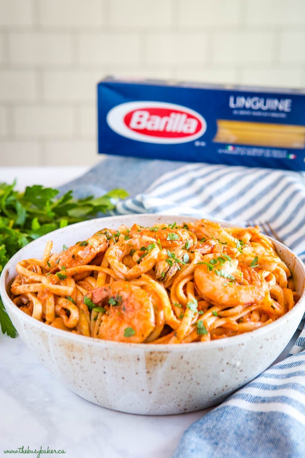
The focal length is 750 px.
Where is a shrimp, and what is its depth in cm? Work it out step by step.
Pixel: (227, 283)
Endpoints: (193, 274), (267, 294)
Apparent size = sqrt((267 - 193)^2 + (294 - 274)^2) = 77 px
Real size ≈ 5.0 cm
Distance from the camera = focal length * real size / apparent size = 750 * 5.0 / 77 = 48.7 cm
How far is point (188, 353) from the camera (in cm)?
45.0
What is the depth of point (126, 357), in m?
0.452
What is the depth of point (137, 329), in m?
0.464
